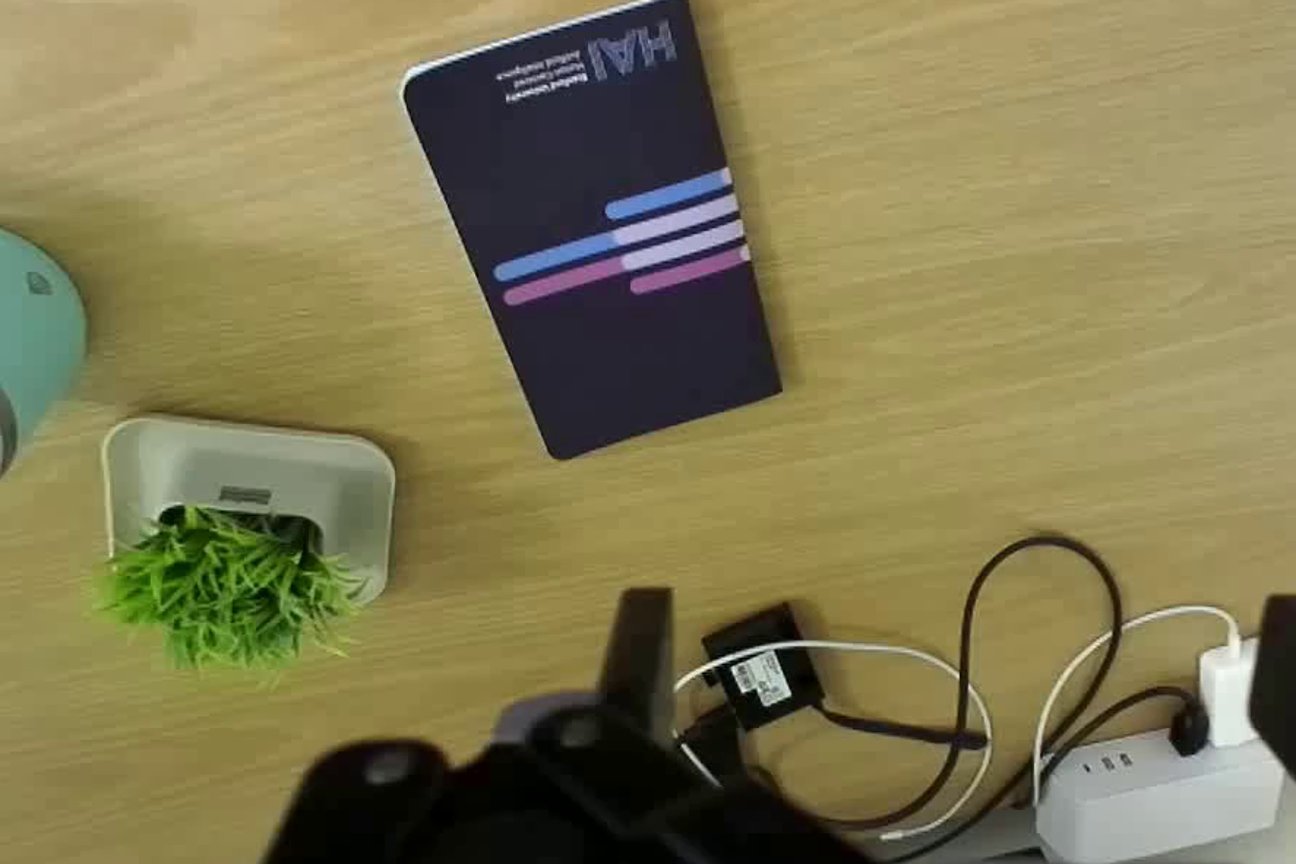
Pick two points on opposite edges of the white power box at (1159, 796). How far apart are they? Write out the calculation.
Real size ≈ 9.7 cm
Edges: (1145, 732), (1171, 849)
Apparent size = √((1171 − 1145)² + (849 − 732)²) = 120 px
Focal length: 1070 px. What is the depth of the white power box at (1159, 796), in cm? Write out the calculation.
Depth = focal length × real size ÷ apparent size = 1070 × 9.7 ÷ 120 = 86.5 cm
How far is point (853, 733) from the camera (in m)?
0.780
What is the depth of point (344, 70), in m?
0.473
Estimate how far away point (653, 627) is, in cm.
14.2
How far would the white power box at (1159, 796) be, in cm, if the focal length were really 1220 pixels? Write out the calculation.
Depth = focal length × real size ÷ apparent size = 1220 × 9.7 ÷ 120 = 98.6 cm
